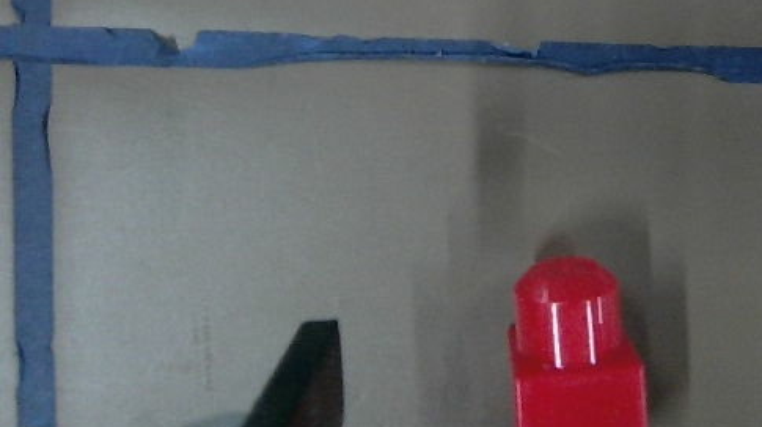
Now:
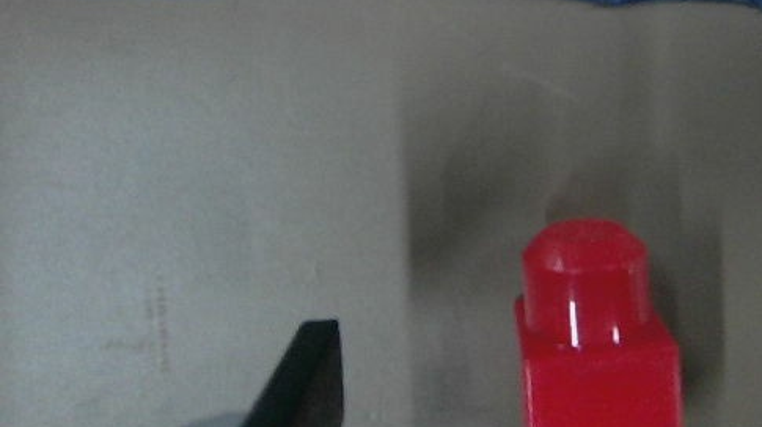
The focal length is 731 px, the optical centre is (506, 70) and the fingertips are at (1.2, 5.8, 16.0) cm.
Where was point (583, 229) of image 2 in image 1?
[566, 267]
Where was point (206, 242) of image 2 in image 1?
[245, 278]
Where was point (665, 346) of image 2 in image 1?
[633, 365]
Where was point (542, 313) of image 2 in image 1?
[531, 338]
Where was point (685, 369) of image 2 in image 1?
[652, 386]
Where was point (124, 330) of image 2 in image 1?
[175, 354]
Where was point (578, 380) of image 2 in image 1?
[561, 395]
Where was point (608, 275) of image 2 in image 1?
[587, 305]
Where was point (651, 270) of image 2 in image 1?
[623, 301]
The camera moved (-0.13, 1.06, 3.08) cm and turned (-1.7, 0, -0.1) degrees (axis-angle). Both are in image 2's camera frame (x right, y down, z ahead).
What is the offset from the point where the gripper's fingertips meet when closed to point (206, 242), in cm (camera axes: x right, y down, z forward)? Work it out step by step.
In image 1: (245, 278)
Lens distortion: small
Corrected for the turn = (245, 278) rotated by (1.7, 0, 0.1) degrees = (247, 254)
Shift in x = 247 − 206 = 41 px
Pixels from centre = 247 − 506 = -259 px
Depth = (focal length × move right − pixels from centre × move ahead) / shift = (731 × (-0.13) − (-259) × 3.08) / 41 = (-95.03 − (-797.72)) / 41 = 702.69 / 41 = 17.1 cm
Right of the camera = (x − centre x) × depth / focal length = (206 − 506) × 17.1 / 731 = -7.0 cm
Down from the camera = (y − centre y) × depth / focal length = (242 − 70) × 17.1 / 731 = 4.0 cm
Offset = (right, down, depth) − fingertips = (-7.0, 4.0, 17.1) − (1.2, 5.8, 16.0) = (-8.2, -1.8, 1.1) cm
Would closing now pinch that exact spot? no
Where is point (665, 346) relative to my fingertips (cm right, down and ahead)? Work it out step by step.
In image 1: (633, 365)
Lens distortion: small
Corrected for the turn = (633, 365) rotated by (1.7, 0, 0.1) degrees = (631, 340)
Shift in x = 631 − 665 = -34 px
Pixels from centre = 631 − 506 = 125 px
Depth = (focal length × move right − pixels from centre × move ahead) / shift = (731 × (-0.13) − 125 × 3.08) / (-34) = (-95.03 − 385) / (-34) = -480.03 / (-34) = 14.1 cm
Right of the camera = (x − centre x) × depth / focal length = (665 − 506) × 14.1 / 731 = 3.1 cm
Down from the camera = (y − centre y) × depth / focal length = (346 − 70) × 14.1 / 731 = 5.3 cm
Offset = (right, down, depth) − fingertips = (3.1, 5.3, 14.1) − (1.2, 5.8, 16.0) = (1.9, -0.5, -1.9) cm
Would closing now pinch that exact spot? yes
